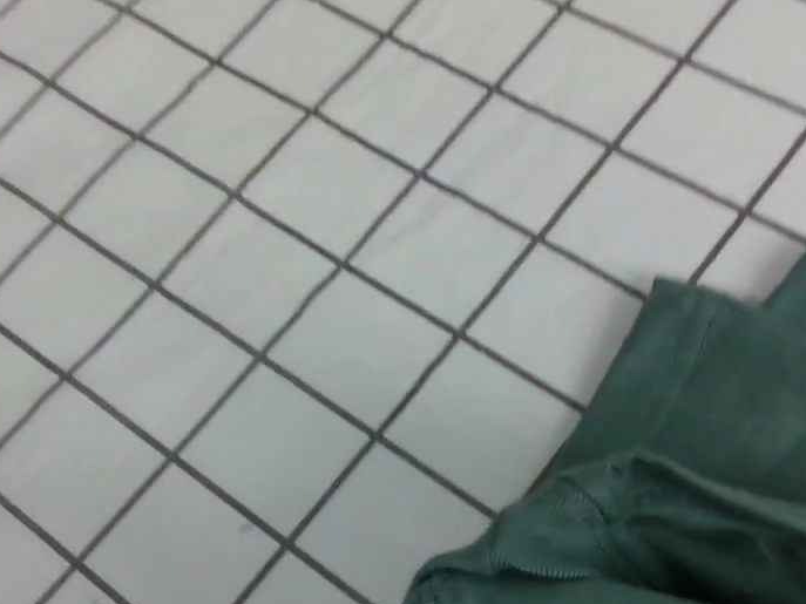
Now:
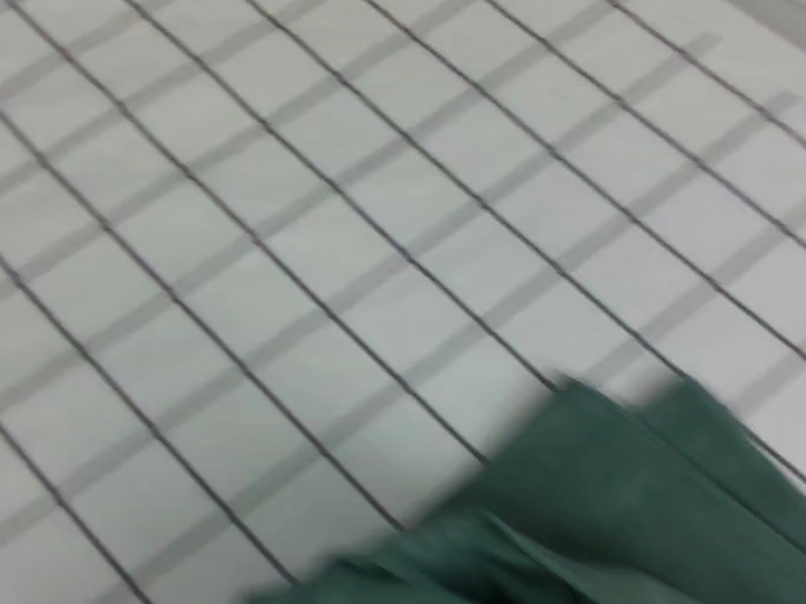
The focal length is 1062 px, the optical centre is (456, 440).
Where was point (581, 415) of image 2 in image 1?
[689, 323]
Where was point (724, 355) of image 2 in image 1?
out of view
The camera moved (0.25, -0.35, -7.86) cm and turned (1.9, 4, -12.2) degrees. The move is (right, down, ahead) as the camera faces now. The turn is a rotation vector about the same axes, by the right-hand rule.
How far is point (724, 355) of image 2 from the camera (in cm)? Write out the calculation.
Match in image 1: out of view, so can't triangulate
Depth by eye ~ 39.5 cm
